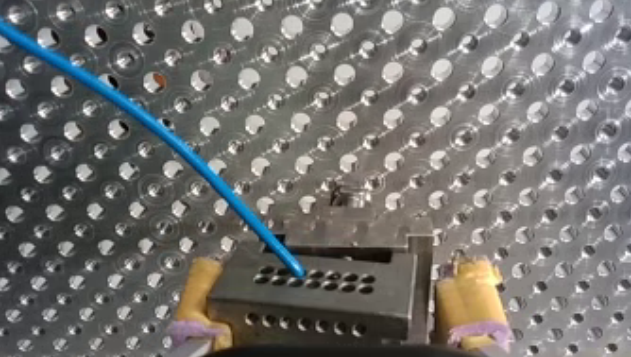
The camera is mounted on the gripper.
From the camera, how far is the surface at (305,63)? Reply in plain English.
Close to 0.237 m.

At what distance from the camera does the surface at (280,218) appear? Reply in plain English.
Close to 0.267 m.

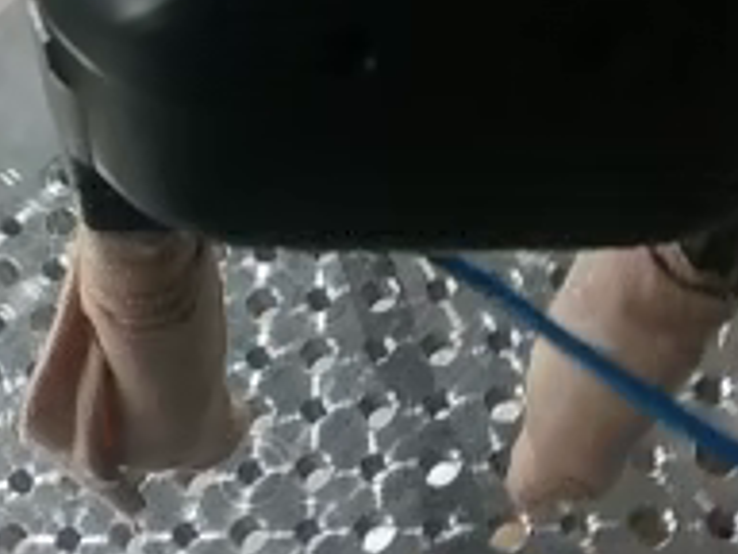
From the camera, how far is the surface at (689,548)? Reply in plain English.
Close to 0.231 m.

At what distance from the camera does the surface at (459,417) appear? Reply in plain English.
Close to 0.253 m.

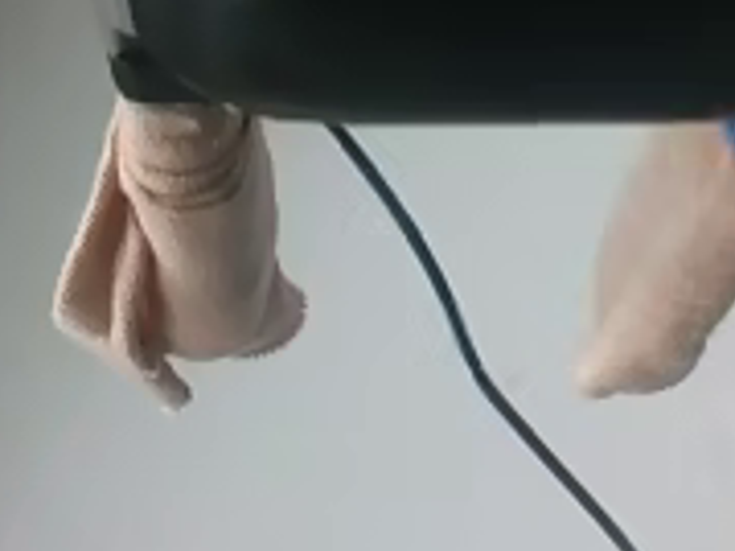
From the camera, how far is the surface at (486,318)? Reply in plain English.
Close to 1.270 m.

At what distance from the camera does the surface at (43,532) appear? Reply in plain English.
Close to 1.359 m.

